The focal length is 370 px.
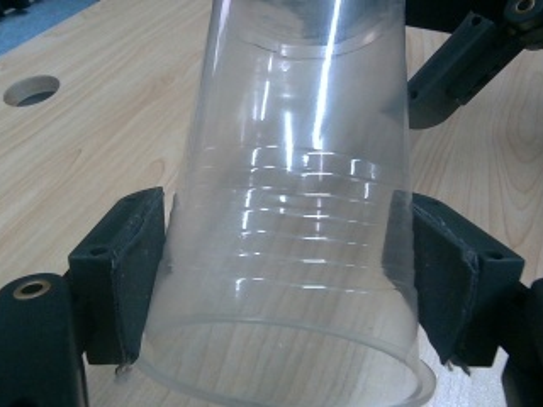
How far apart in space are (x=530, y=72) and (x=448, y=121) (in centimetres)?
11.0

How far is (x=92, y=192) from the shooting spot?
0.237 metres

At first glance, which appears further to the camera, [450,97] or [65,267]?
[65,267]

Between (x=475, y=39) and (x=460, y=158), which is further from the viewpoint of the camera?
(x=460, y=158)

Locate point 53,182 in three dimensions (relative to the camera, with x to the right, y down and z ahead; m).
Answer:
(-0.151, -0.015, 0.243)

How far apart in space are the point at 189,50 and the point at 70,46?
0.424ft

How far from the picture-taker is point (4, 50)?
1550 millimetres

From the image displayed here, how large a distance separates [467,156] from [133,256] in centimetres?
25.0

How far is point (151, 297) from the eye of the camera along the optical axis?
3.36 inches

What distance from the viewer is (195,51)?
0.357m

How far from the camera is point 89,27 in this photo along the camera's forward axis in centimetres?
39.3

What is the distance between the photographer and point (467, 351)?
0.240ft

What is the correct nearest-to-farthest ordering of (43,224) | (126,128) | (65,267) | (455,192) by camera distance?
1. (65,267)
2. (43,224)
3. (455,192)
4. (126,128)

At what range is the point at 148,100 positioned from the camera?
0.997 feet

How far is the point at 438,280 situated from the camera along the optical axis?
76mm

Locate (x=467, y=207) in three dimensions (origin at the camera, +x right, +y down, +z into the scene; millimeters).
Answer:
(117, 3, 231)

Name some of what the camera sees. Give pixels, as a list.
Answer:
- clear plastic cup (299, 211)

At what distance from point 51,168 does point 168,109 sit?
0.101m
